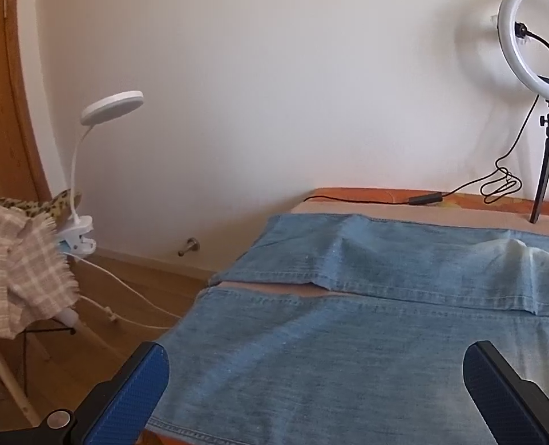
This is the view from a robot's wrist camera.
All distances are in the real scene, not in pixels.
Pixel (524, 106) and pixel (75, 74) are 1.426 m apart.
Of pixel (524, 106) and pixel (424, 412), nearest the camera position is pixel (424, 412).
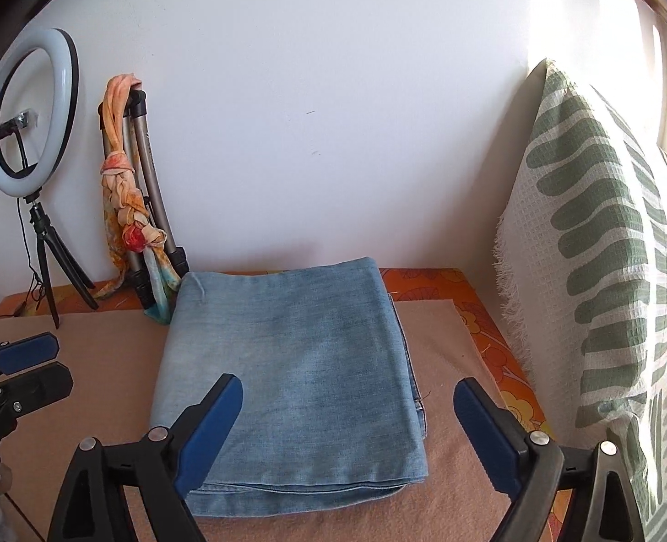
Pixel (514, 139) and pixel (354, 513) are 0.501 m apart.
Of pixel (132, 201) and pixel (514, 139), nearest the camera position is pixel (132, 201).
